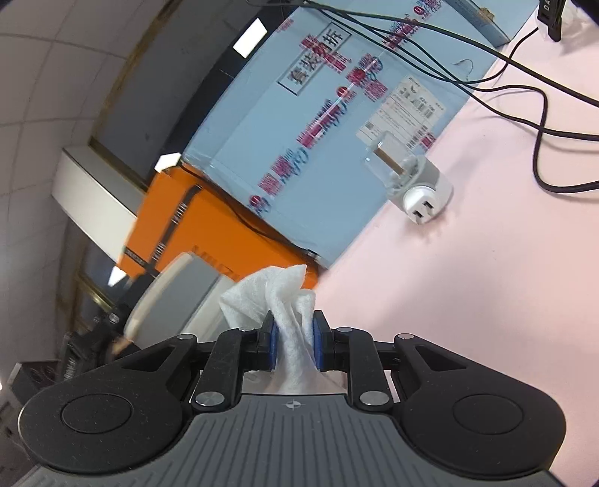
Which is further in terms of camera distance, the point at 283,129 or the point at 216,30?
the point at 216,30

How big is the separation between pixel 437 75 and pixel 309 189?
25.9 centimetres

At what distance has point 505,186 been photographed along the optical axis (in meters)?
0.159

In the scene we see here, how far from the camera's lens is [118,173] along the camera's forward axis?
2.050 metres

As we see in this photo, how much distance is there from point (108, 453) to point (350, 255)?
14.24 inches

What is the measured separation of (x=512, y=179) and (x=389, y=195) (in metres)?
0.121

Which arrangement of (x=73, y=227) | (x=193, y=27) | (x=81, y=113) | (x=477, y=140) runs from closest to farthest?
1. (x=477, y=140)
2. (x=81, y=113)
3. (x=193, y=27)
4. (x=73, y=227)

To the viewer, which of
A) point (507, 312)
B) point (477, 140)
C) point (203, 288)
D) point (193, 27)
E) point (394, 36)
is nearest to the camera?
point (507, 312)

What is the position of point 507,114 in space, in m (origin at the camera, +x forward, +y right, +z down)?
(0.191, 0.213, -0.135)

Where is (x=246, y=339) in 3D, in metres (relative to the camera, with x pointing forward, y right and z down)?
(0.095, -0.016, 0.031)

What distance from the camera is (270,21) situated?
2.811 m

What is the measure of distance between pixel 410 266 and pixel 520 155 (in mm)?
137

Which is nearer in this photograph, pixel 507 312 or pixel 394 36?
pixel 507 312

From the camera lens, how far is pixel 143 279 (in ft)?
0.570

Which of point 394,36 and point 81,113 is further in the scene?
point 81,113

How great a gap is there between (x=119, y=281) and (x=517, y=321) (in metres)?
3.701

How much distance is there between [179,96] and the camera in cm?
295.2

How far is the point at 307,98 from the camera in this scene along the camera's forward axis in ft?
1.125

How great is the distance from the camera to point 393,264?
25.0cm

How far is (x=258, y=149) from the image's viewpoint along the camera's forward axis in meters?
0.371

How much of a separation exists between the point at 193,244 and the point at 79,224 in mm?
2271

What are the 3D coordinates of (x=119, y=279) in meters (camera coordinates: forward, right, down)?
(3.012, -2.145, 0.354)

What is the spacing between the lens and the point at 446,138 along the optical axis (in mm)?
310
